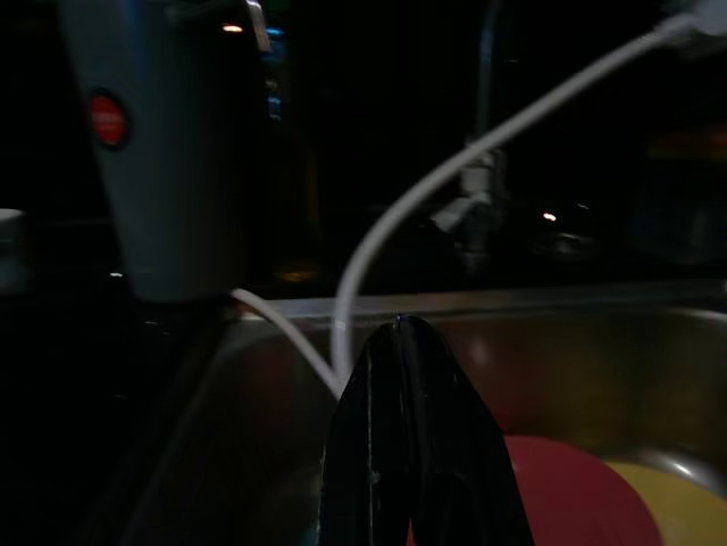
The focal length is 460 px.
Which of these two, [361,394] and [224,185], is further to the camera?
[224,185]

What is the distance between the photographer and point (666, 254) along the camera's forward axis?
493 mm

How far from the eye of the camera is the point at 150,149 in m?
0.373

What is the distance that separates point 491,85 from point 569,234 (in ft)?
0.654

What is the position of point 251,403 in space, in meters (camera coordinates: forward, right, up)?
(0.413, -0.099, -0.122)

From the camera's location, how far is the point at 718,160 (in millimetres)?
434

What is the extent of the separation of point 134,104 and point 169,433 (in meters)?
0.250

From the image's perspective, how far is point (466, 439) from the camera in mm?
70

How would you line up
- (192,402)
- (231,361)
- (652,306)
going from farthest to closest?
(652,306) > (231,361) > (192,402)

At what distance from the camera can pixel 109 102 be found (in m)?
0.362

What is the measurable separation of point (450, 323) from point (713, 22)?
30.5 centimetres

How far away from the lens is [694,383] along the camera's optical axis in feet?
1.482

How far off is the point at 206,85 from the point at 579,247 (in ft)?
1.345

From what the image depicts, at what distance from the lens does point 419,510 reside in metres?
0.066

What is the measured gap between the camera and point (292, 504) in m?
0.452

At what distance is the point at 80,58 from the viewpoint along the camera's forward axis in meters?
0.359

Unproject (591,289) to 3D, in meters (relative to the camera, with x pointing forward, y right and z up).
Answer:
(0.471, 0.236, -0.023)

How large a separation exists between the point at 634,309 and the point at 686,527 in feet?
0.647

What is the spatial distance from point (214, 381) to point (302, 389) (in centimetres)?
9.7

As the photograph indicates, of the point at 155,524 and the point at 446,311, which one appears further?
the point at 446,311

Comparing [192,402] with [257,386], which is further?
[257,386]

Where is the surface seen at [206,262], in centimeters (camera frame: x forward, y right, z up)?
(42.1, -14.3, 0.5)

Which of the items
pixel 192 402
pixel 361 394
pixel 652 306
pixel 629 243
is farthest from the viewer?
pixel 629 243
